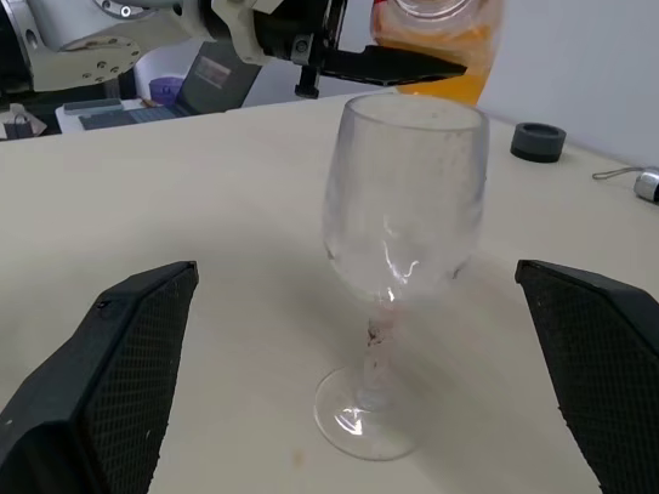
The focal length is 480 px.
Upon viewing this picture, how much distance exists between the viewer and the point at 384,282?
0.679 ft

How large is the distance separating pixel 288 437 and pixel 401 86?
0.203 m

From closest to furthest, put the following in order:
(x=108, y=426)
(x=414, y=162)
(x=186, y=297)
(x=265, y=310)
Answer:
(x=108, y=426), (x=186, y=297), (x=414, y=162), (x=265, y=310)

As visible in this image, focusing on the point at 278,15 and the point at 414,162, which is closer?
the point at 414,162

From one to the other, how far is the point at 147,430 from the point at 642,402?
72 millimetres

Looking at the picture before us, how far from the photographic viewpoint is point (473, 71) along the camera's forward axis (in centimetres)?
25.2

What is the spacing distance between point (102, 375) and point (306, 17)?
0.742 ft

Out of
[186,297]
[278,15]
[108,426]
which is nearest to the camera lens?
[108,426]

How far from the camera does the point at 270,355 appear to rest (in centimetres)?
31.3

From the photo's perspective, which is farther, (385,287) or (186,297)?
(385,287)

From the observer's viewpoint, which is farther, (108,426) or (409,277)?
(409,277)

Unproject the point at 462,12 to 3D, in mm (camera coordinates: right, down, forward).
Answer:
(62, -108, 219)

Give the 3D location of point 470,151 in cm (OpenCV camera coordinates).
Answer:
(5.6, -3.8, 19.1)

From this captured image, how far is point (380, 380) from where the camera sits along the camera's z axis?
27.3 cm

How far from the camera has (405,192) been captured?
0.617 ft

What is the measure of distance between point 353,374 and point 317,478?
0.239 ft

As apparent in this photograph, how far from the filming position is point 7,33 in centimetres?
24.3

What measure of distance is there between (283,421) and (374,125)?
0.174 metres

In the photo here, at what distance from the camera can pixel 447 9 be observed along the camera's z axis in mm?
219

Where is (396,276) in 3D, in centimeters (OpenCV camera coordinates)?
(2.8, 1.2, 20.5)

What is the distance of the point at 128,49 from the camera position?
0.274 meters

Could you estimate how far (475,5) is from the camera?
0.219m
